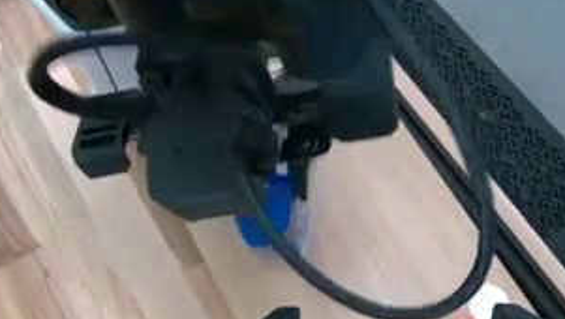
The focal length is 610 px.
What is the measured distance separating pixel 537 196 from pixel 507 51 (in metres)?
0.951

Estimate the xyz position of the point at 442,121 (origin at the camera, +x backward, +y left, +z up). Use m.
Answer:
(-0.556, -0.148, 0.035)

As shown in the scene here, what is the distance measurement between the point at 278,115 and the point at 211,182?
6.7 cm

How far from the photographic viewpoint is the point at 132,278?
20.00 inches

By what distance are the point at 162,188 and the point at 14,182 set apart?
0.323m

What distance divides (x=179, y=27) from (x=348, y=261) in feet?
0.788

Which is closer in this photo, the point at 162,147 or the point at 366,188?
the point at 162,147

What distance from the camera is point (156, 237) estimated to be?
0.525 metres

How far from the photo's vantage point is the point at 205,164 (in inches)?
11.39

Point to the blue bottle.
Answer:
(271, 211)

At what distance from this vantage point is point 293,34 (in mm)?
232

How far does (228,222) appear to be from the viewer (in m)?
0.479

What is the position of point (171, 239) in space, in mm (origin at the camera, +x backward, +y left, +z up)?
(-523, 93, -69)

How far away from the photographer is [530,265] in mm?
475

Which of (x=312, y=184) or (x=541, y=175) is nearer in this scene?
(x=312, y=184)

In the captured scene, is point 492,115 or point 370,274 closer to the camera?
point 370,274

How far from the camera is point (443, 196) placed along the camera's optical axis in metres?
0.478

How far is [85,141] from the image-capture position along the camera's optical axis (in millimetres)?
357
